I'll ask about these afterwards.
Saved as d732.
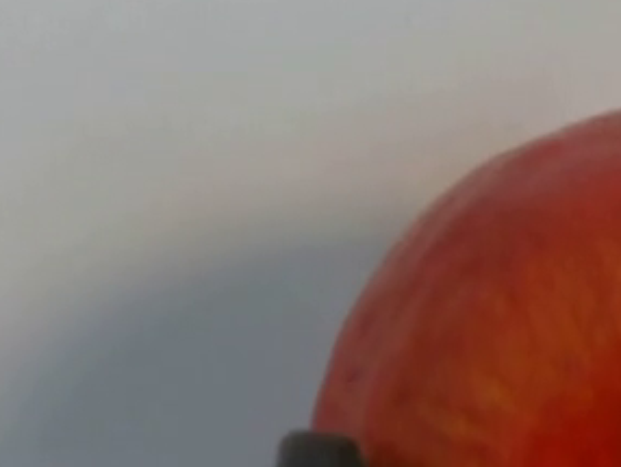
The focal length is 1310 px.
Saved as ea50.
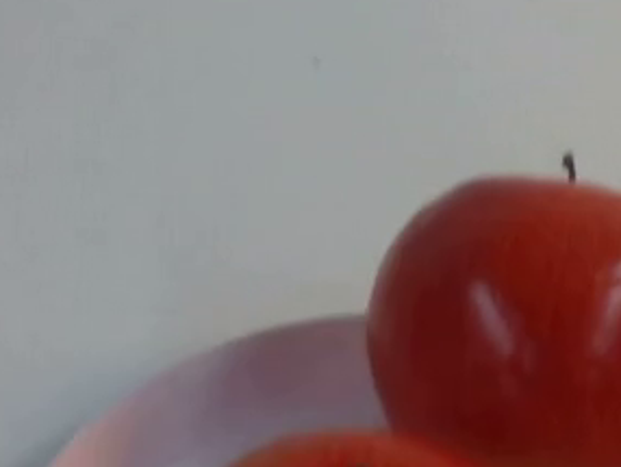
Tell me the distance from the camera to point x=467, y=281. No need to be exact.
27 cm
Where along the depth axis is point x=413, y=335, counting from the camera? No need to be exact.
28 cm
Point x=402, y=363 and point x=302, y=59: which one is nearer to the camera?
point x=402, y=363
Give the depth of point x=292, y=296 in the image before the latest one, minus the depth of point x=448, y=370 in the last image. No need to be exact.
-9 cm
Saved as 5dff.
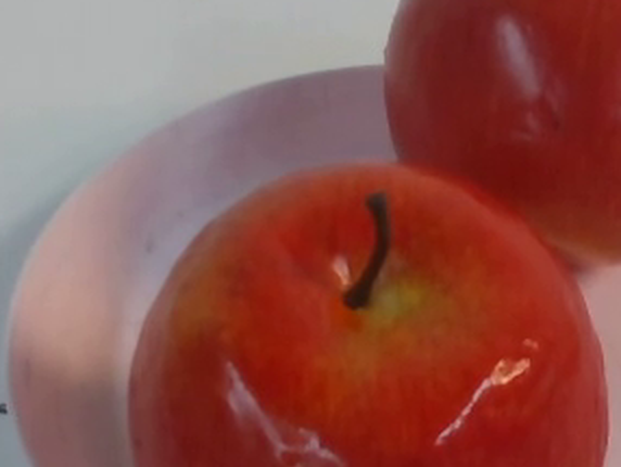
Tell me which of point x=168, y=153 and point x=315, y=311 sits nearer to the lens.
point x=315, y=311
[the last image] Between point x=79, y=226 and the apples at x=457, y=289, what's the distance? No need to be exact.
12 cm
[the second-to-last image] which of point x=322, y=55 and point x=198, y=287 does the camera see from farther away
point x=322, y=55
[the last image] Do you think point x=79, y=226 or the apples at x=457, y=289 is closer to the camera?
the apples at x=457, y=289
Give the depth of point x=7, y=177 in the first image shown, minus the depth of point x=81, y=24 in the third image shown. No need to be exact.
-21 cm
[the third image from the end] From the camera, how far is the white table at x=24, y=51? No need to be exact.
18 cm
